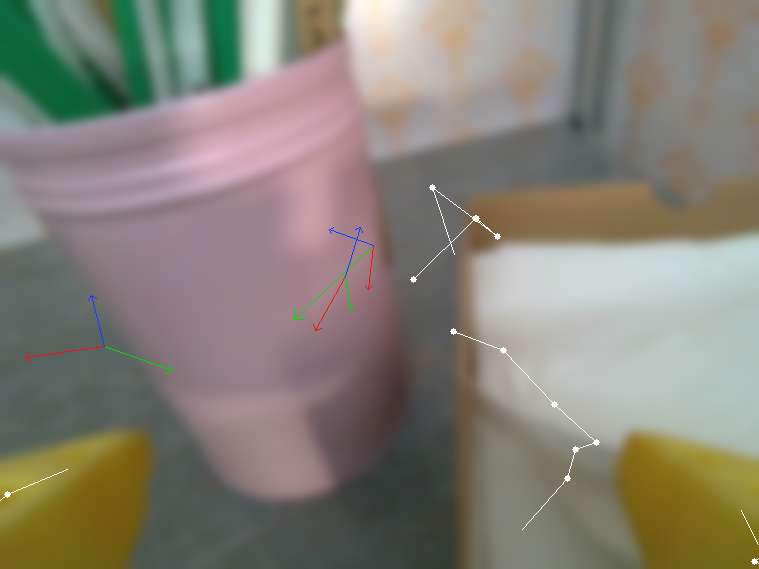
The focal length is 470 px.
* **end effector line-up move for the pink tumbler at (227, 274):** Left: 42 millimetres / up: 20 millimetres.
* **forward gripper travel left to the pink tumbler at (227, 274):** 43 millimetres.
